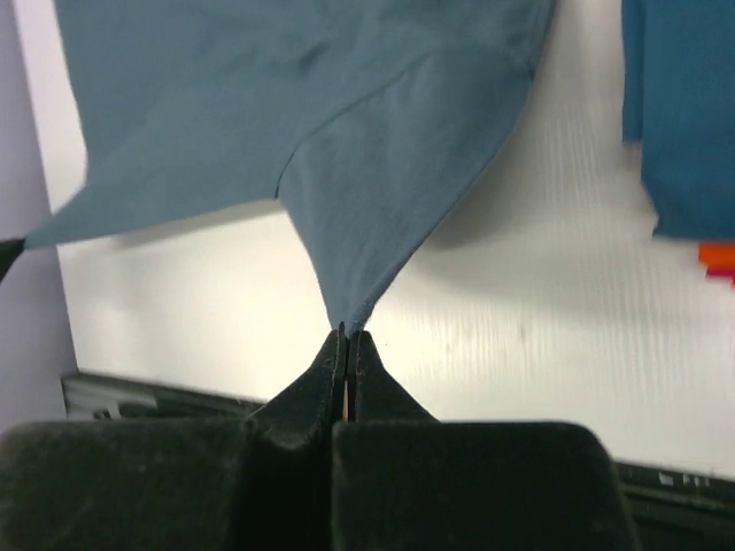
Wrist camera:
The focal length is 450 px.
Quick one: depth of the point at 420,489? No need to be exact.
3 cm.
Straight-line distance, the point located at 368,219 to the point at 595,325? No need to be exact.
17 cm.
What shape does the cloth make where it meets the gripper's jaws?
It narrows down to a point, like a downward-pointing triangle.
Which sits in front relative to the camera, the point located at 368,219 or the point at 111,116?
The point located at 368,219.
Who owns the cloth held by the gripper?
Can't tell from the photo.
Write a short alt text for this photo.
A robot gripper holds a piece of blue-grey fabric over a white surface, with more blue fabric off to the right.
Quick one: depth of the point at 348,504? No need to be exact.
3 cm.
